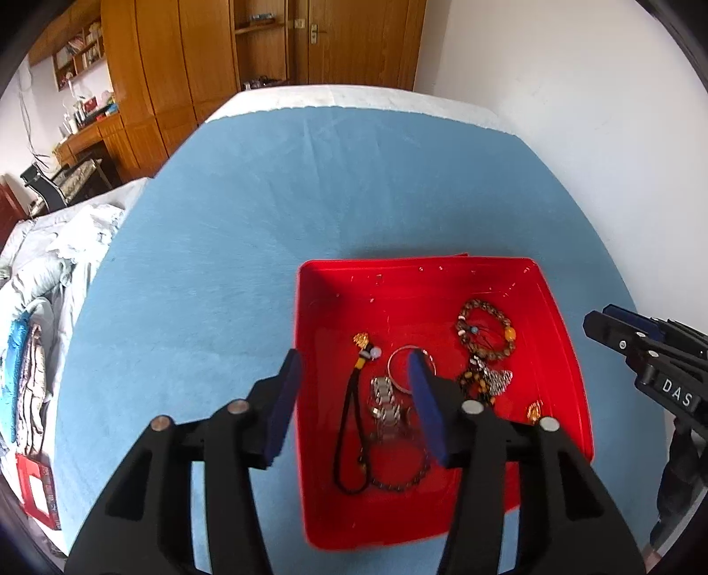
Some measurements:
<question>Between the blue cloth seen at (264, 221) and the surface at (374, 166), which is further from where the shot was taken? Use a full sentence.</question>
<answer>Seen from the camera, of the surface at (374, 166) and the blue cloth seen at (264, 221) the further one is the surface at (374, 166).</answer>
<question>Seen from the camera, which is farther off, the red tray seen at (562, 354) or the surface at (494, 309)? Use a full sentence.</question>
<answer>Out of the red tray seen at (562, 354) and the surface at (494, 309), the one further from the camera is the surface at (494, 309).</answer>
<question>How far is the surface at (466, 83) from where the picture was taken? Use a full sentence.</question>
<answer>In this image, the depth of the surface at (466, 83) is roughly 95.6 centimetres.</answer>
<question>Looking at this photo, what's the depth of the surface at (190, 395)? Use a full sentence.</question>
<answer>The depth of the surface at (190, 395) is 22.6 centimetres.</answer>
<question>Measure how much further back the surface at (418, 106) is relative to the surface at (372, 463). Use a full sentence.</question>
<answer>The depth of the surface at (418, 106) minus the depth of the surface at (372, 463) comes out to 48.9 centimetres.</answer>
